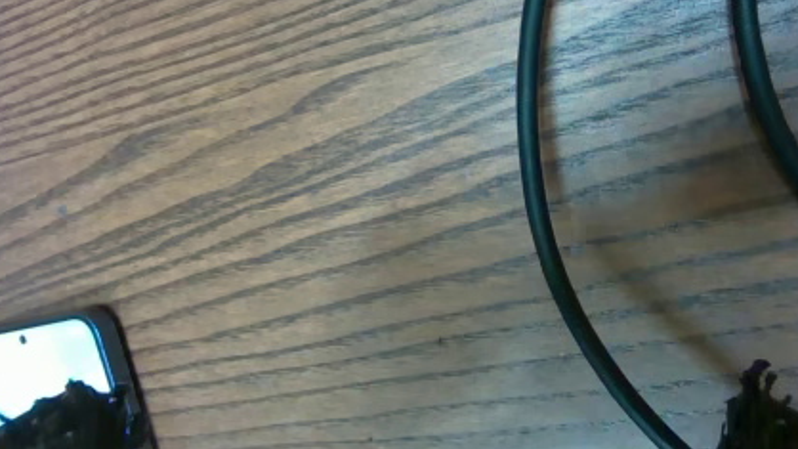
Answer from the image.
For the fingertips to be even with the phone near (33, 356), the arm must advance 10 centimeters.
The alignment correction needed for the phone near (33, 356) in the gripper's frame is 14 centimeters left and 7 centimeters down.
